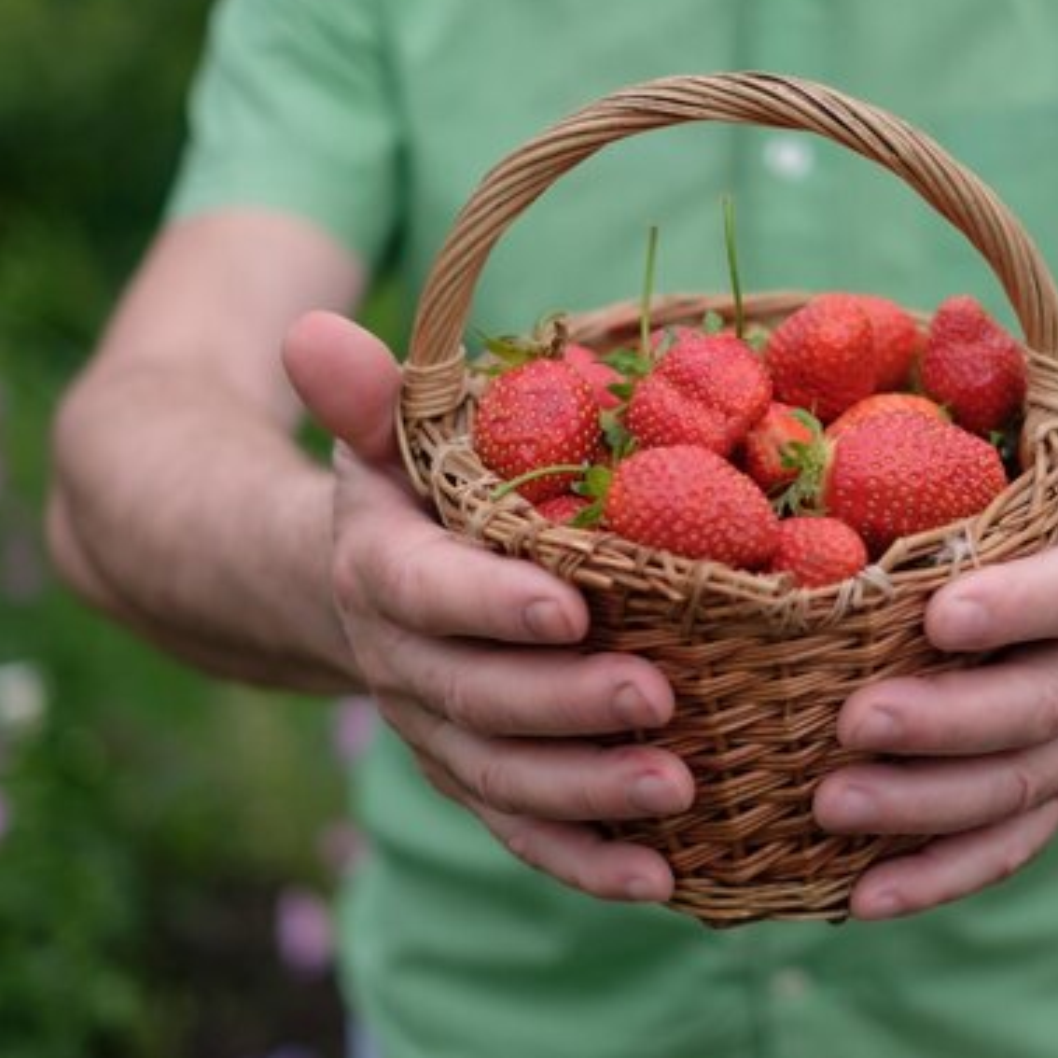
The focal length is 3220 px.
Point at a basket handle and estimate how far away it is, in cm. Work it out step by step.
Pixel: (737, 107)
Endpoints: (474, 191), (995, 197)
Size in the image = sqrt((995 - 474)**2 + (197 - 191)**2) = 521 px
True size ~ 11.9 cm
Depth = focal length * true size / size in the image = 3220 * 11.9 / 521 = 73.5 cm
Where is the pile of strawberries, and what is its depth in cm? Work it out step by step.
Pixel: (765, 435)
Endpoints: (480, 452), (1017, 412)
Size in the image = sqrt((1017 - 480)**2 + (452 - 412)**2) = 538 px
True size ~ 12.8 cm
Depth = focal length * true size / size in the image = 3220 * 12.8 / 538 = 76.6 cm
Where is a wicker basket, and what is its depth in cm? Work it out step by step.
Pixel: (717, 611)
Endpoints: (701, 82), (793, 913)
Size in the image = sqrt((793 - 701)**2 + (913 - 82)**2) = 836 px
True size ~ 18.9 cm
Depth = focal length * true size / size in the image = 3220 * 18.9 / 836 = 72.8 cm
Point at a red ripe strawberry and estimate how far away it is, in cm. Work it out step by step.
Pixel: (908, 477)
Endpoints: (824, 488), (1003, 466)
Size in the image = sqrt((1003 - 824)**2 + (488 - 466)**2) = 180 px
True size ~ 4.2 cm
Depth = focal length * true size / size in the image = 3220 * 4.2 / 180 = 75.1 cm
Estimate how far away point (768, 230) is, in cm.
93.6
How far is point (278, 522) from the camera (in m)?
0.834
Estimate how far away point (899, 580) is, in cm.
71.2
